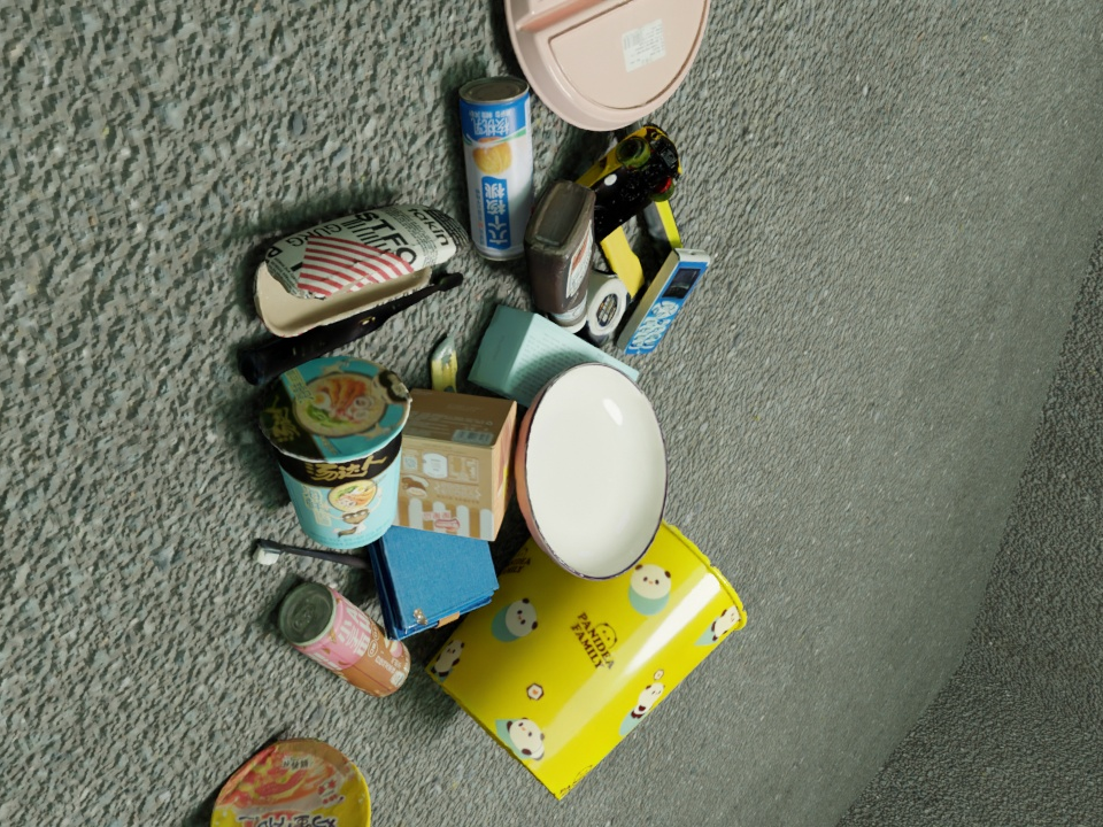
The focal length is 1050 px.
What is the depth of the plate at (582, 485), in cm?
93.8
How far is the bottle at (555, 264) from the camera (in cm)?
89.4
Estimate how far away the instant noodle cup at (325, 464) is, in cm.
79.7
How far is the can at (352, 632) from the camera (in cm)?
91.9
